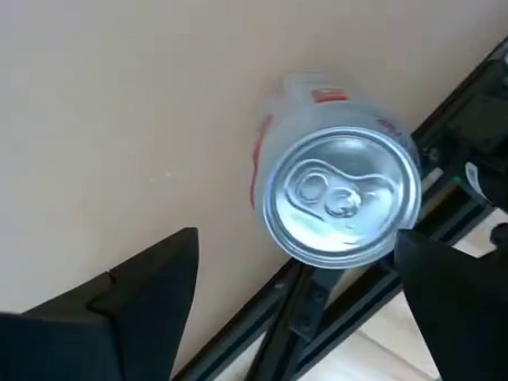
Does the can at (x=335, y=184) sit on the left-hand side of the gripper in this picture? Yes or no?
No.
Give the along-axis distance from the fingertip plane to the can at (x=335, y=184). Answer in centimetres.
1.6
